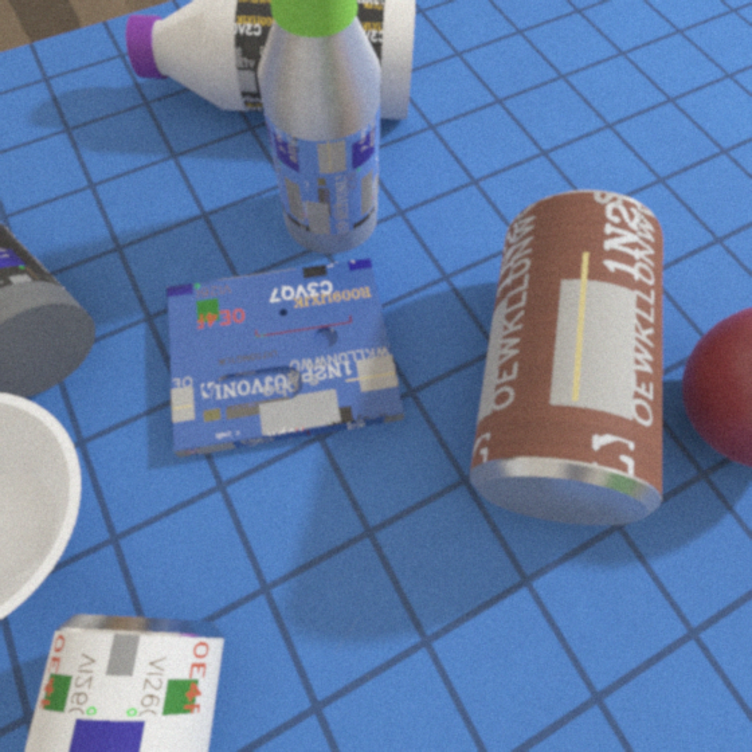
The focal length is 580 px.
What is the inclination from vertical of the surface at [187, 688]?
~35°.
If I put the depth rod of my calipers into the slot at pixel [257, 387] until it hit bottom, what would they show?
~0.3 cm.
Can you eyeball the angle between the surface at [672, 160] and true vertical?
~90°.
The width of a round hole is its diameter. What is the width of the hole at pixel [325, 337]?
~1.1 cm.
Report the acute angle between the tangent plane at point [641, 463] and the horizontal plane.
~31°.
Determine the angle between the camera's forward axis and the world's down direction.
~25°.
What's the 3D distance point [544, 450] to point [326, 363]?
~10.9 cm.
